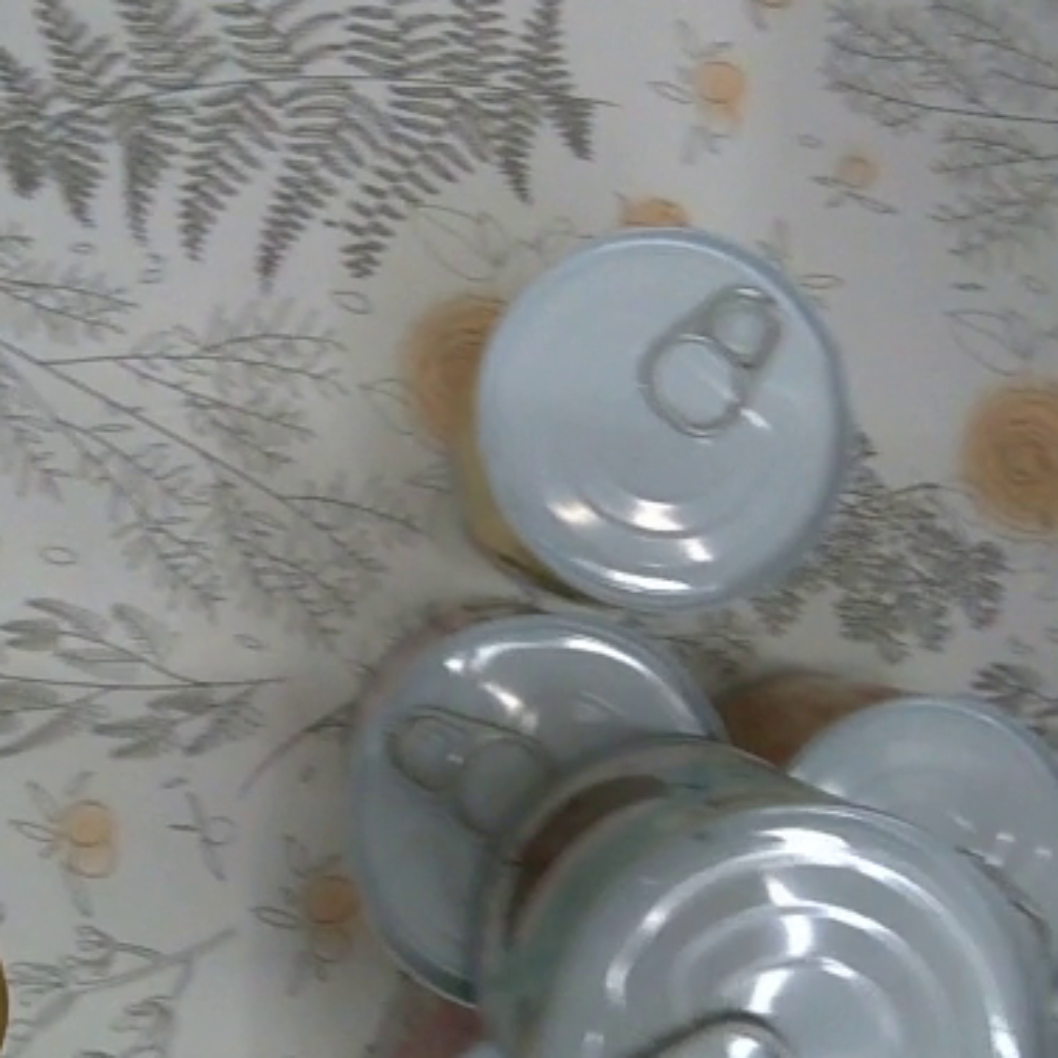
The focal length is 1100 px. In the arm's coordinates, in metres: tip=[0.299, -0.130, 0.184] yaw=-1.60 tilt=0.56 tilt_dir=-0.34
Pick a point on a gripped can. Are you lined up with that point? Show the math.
Gripped can: at (767, 1003)
Where the gripper would land: (428, 786)
Error right in the image ≈ 0.039 m
Error up in the image ≈ -0.022 m
Image right, in the arm's axes = (cos(yaw), sin(yaw)) = (cos(-1.60), sin(-1.60)) = (-0.029, -1.000)
Image up, in the arm's axes = (-sin(yaw), cos(yaw)) = (1.000, -0.029)
Move = error right × image right + error up × image up = 0.039 × (-0.029, -1.000) + (-0.022) × (1.000, -0.029) = (-0.023, -0.038) m
New position = tip + move = (0.299, -0.130) + (-0.023, -0.038) = (0.276, -0.168) m
Distance to move = √((-0.023)² + (-0.038)²) = 0.044 m
Lined up (within 0.02 m)? 0.044 ≥ 0.02, so no
